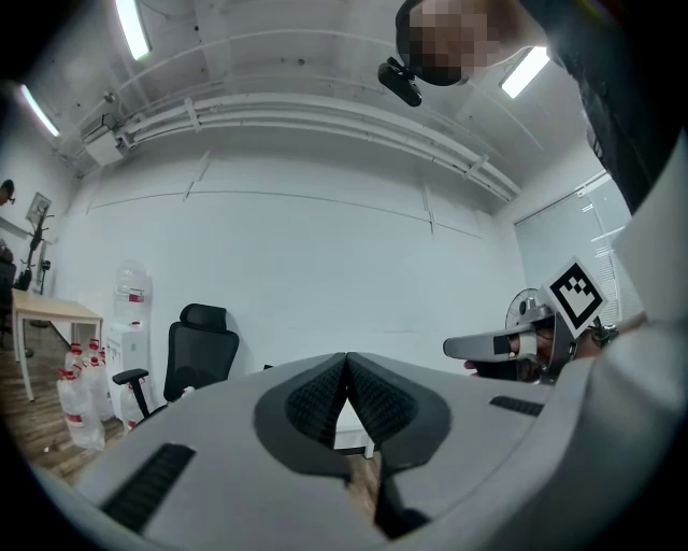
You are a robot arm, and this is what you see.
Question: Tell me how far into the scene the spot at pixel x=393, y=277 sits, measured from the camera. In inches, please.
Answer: 51.6 inches

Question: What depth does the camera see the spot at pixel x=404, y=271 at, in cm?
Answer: 134.4 centimetres

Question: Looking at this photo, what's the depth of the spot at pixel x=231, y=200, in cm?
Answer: 118.2 centimetres

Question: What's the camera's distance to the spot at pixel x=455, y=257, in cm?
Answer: 150.9 centimetres

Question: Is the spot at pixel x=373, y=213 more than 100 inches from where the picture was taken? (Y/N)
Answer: N

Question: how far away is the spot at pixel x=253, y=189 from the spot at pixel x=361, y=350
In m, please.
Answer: 1.629 metres

